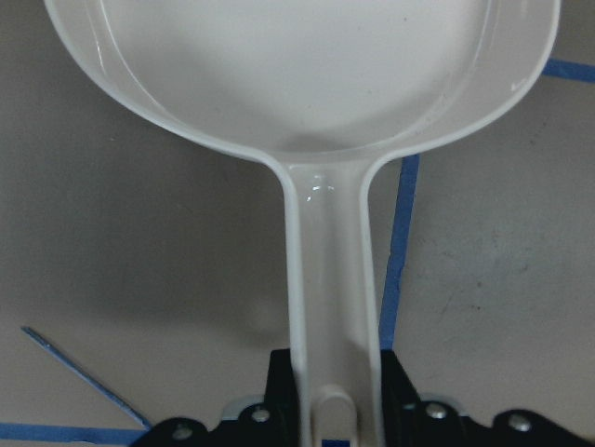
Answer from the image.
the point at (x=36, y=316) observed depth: 234mm
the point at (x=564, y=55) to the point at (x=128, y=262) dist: 277mm
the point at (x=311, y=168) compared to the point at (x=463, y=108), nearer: the point at (x=311, y=168)
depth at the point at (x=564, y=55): 251mm
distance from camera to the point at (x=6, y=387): 236mm
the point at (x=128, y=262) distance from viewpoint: 237mm
